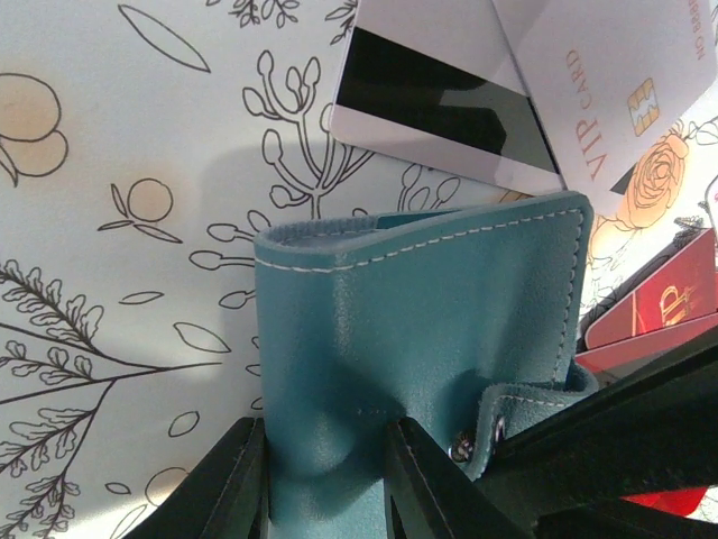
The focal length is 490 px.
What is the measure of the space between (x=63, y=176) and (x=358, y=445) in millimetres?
64

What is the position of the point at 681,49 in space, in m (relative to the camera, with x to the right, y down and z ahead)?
(0.076, -0.052, 0.121)

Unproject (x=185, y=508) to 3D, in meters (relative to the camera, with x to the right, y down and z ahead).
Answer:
(-0.021, 0.029, 0.058)

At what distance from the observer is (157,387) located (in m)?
0.082

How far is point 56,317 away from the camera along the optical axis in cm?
7.0

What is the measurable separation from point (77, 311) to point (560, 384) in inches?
3.99

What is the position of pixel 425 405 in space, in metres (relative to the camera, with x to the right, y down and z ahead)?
(0.012, 0.026, 0.093)

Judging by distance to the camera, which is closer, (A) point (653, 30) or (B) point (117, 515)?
(B) point (117, 515)

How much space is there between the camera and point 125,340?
77 millimetres

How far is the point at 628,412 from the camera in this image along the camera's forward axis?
7.5 centimetres

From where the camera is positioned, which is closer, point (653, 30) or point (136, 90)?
point (136, 90)

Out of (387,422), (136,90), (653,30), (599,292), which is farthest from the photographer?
(599,292)

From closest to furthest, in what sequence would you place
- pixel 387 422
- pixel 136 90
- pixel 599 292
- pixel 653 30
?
pixel 136 90, pixel 387 422, pixel 653 30, pixel 599 292

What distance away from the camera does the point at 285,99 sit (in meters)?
0.078

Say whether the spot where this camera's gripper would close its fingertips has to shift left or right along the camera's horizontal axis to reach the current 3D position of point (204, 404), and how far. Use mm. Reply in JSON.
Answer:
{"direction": "left", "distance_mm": 23}

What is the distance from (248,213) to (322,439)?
40mm

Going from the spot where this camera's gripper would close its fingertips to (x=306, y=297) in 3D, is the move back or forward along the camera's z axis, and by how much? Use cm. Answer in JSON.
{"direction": "back", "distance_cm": 2.5}

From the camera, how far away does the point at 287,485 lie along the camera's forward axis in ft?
0.278

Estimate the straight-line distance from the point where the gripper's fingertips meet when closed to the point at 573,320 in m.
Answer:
0.059

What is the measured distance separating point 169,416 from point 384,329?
0.042 m

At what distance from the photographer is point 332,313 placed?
72 millimetres

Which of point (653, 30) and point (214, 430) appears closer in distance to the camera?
point (214, 430)

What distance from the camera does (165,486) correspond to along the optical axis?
8.9 cm

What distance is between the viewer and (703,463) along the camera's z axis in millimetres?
68

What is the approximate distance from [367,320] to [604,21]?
8.4 centimetres

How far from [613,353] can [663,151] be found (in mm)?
57

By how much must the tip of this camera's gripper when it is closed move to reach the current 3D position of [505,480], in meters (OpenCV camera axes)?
(0.036, 0.009, 0.006)
